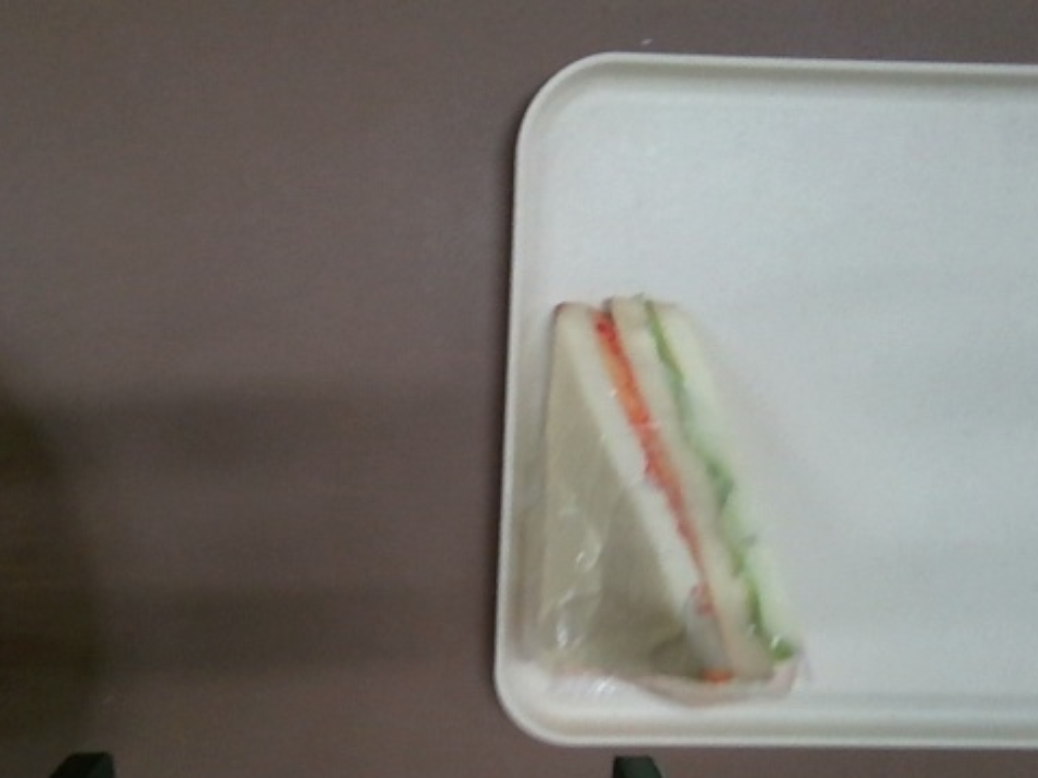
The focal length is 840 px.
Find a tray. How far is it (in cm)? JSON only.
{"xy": [887, 237], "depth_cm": 31.7}
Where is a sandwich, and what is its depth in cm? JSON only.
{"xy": [659, 599], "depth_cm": 25.5}
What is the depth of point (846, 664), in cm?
35.7
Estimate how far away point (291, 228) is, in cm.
31.5
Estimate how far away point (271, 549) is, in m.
0.34
